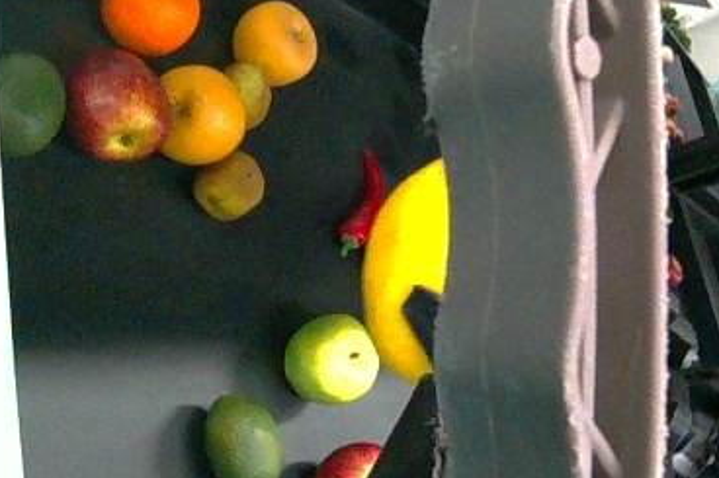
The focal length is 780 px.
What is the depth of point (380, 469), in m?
0.078
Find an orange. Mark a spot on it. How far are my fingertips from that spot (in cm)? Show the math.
Where the fingertips would meet: pixel (477, 402), depth ≈ 10.2 cm
Orange: pixel (151, 4), depth ≈ 62.2 cm
Forward = object depth − fingertip depth = 62.2 − 10.2 = 52.0 cm
Right of the fingertips ≈ -21.6 cm
Down from the fingertips ≈ -20.9 cm
Straight-line distance = √(forward² + right² + down²) = √(52.0² + (-21.6)² + (-20.9)²) = 60.1 cm
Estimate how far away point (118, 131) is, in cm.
55.8
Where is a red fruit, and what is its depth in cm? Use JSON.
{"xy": [342, 473], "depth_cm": 64.9}
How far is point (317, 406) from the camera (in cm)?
71.4
